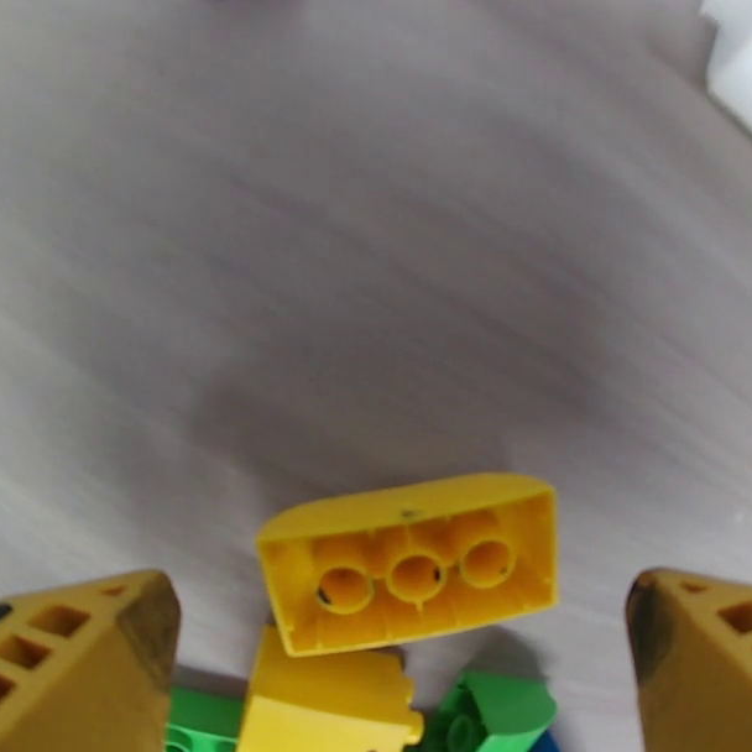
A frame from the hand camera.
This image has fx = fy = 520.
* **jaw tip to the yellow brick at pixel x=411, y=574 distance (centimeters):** 1.9
